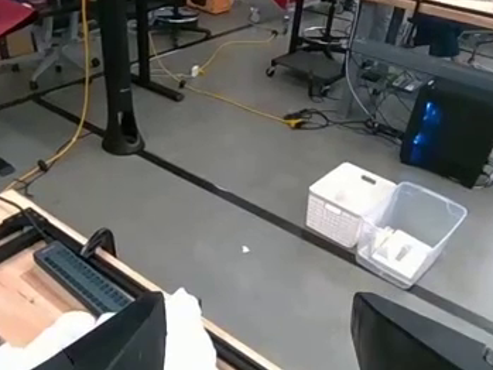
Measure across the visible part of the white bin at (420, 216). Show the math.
True size: about 36.0 cm
Edge pixels: (374, 209), (438, 253)
Apparent size = sqrt((438 - 374)^2 + (253 - 209)^2) = 78 px
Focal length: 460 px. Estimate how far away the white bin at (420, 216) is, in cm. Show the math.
Distance = focal length * true size / apparent size = 460 * 36.0 / 78 = 212.3 cm
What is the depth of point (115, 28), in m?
2.51
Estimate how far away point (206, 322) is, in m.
0.73
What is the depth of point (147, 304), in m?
0.10
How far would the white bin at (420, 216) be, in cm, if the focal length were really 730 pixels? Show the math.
Distance = focal length * true size / apparent size = 730 * 36.0 / 78 = 336.9 cm
